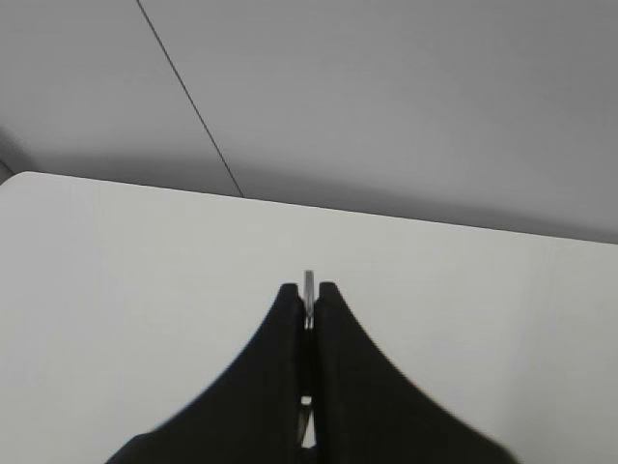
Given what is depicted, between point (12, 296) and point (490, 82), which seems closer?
point (490, 82)

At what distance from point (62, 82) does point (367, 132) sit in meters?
0.355

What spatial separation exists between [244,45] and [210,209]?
193 millimetres

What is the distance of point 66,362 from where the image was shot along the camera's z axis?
435mm

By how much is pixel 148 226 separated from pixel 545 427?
0.422 m

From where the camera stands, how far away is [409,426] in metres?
0.063

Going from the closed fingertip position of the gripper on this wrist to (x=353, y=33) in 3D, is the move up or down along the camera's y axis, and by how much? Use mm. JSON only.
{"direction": "up", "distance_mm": 164}

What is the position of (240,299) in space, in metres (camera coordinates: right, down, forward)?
(-0.065, 0.078, 0.438)

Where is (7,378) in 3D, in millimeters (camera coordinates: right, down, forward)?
(-280, 150, 439)

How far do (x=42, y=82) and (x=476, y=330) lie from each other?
0.533m

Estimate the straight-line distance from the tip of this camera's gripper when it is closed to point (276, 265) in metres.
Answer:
0.336

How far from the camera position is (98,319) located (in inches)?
18.13

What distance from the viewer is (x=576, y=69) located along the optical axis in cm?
32.5

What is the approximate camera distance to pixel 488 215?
0.477m

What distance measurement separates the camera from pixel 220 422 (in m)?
0.065

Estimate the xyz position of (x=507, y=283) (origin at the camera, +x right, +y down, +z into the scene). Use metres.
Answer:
(0.156, 0.055, 0.380)

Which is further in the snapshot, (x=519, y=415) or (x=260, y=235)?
(x=260, y=235)

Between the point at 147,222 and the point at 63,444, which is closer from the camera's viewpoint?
the point at 63,444

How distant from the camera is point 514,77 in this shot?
13.67 inches

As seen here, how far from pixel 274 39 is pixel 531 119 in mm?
215

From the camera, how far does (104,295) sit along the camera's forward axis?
480 millimetres

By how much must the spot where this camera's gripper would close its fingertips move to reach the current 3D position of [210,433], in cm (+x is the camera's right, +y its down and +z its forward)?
(-1.2, 0.3, -5.9)

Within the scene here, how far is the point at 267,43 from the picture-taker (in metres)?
0.399

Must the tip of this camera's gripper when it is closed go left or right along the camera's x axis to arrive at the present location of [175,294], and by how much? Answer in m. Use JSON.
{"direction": "left", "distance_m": 0.131}

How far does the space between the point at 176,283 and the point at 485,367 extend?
0.954 ft
